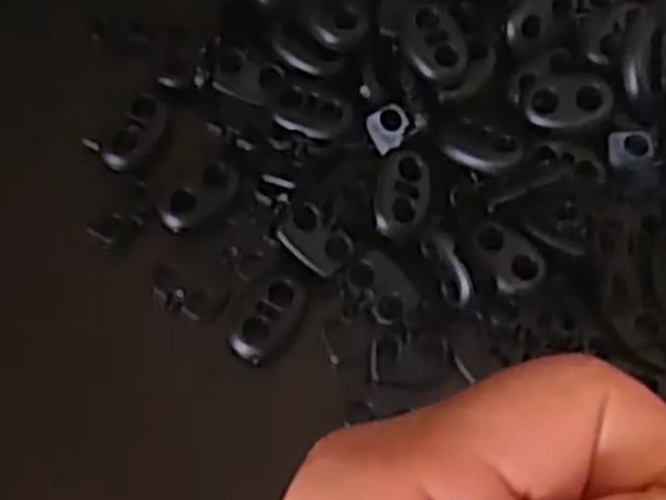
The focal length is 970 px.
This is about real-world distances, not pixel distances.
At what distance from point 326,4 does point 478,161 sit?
0.053 meters

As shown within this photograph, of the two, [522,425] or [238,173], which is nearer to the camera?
[522,425]

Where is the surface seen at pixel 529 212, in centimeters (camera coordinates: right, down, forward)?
(4.6, -0.9, 22.8)

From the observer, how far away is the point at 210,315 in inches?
8.92

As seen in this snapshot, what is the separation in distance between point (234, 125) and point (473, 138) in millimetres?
57

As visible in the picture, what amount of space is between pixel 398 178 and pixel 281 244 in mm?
31

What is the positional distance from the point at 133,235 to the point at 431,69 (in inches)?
3.18

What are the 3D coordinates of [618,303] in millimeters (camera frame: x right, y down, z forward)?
(64, 12, 221)

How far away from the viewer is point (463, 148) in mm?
232

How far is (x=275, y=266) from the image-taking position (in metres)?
0.228

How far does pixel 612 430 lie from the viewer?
152 millimetres

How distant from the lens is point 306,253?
0.224 metres

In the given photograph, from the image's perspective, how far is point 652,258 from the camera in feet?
0.757

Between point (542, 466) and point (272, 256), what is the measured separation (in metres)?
0.097

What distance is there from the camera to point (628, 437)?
152 mm

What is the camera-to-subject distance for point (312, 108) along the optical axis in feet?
0.769

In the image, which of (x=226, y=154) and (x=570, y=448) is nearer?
(x=570, y=448)

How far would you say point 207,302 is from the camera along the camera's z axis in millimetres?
226

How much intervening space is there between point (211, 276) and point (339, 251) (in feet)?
0.100

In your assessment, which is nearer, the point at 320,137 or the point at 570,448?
the point at 570,448

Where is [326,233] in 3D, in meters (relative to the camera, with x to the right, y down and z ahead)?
(-0.001, -0.004, 0.225)
